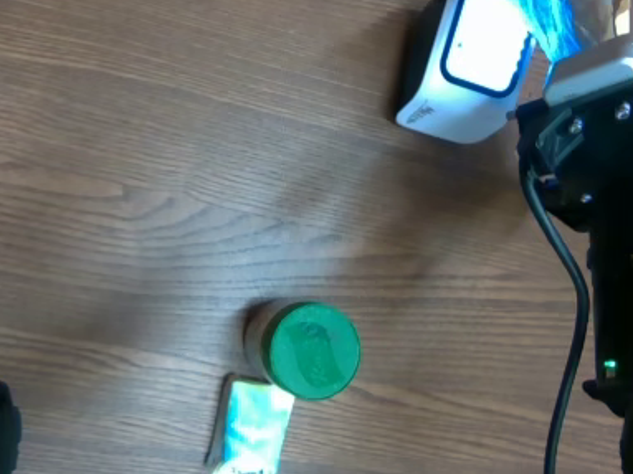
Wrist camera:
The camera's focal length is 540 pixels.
i need the depth for the ribbed green lid located at <311, 347>
Tell me briefly.
=> The distance between the lens and the ribbed green lid located at <311, 347> is 36.6 cm.
I'd like to know the width of the ribbed green lid located at <311, 347>. Tell me briefly.
=> Edge to edge, the ribbed green lid located at <311, 347> spans 6.7 cm.
